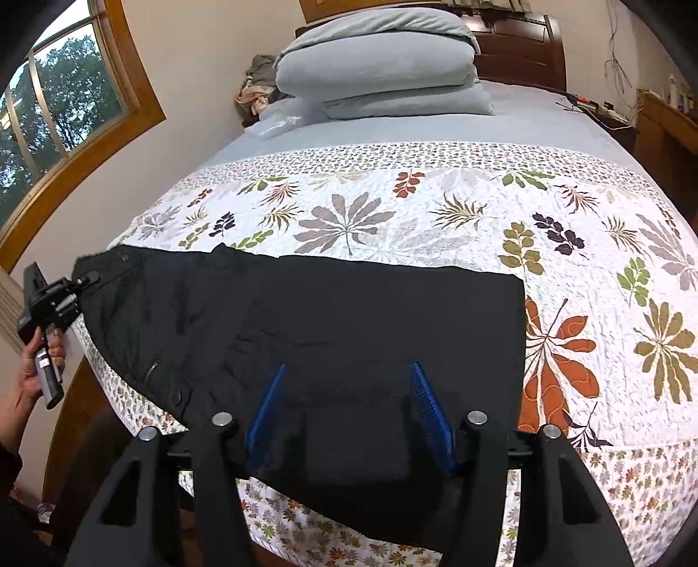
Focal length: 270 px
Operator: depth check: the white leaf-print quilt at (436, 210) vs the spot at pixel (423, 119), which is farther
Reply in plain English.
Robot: Of the white leaf-print quilt at (436, 210) and the spot at pixel (423, 119), the more distant from the viewpoint is the spot at pixel (423, 119).
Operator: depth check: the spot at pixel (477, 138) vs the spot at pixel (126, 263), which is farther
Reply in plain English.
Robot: Of the spot at pixel (477, 138) and the spot at pixel (126, 263), the more distant from the viewpoint is the spot at pixel (477, 138).
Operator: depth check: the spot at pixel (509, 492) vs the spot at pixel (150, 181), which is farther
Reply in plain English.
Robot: Of the spot at pixel (509, 492) and the spot at pixel (150, 181), the more distant from the viewpoint is the spot at pixel (150, 181).
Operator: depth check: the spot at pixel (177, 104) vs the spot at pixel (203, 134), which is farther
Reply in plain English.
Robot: Of the spot at pixel (177, 104) and the spot at pixel (203, 134), the more distant from the viewpoint is the spot at pixel (203, 134).
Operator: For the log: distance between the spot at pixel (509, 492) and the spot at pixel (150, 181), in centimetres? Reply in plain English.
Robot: The real-world distance between the spot at pixel (509, 492) and the spot at pixel (150, 181) is approximately 187.0 centimetres.
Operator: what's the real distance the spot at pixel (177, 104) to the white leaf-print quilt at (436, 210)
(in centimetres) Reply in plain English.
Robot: The real-world distance between the spot at pixel (177, 104) and the white leaf-print quilt at (436, 210) is approximately 183.3 centimetres.
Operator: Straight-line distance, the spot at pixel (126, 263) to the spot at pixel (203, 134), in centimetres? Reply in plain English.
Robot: The spot at pixel (126, 263) and the spot at pixel (203, 134) sit about 155.4 centimetres from each other.
